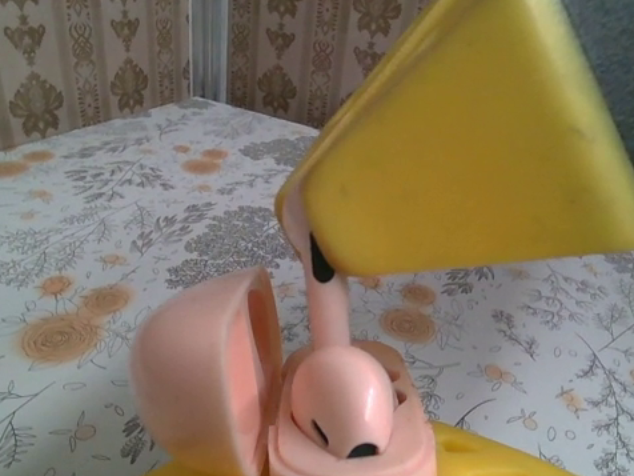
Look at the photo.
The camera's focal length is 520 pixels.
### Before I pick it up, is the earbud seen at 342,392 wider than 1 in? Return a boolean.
False

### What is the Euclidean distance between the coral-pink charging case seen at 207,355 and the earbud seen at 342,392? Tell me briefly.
Looks like 0.6 in.

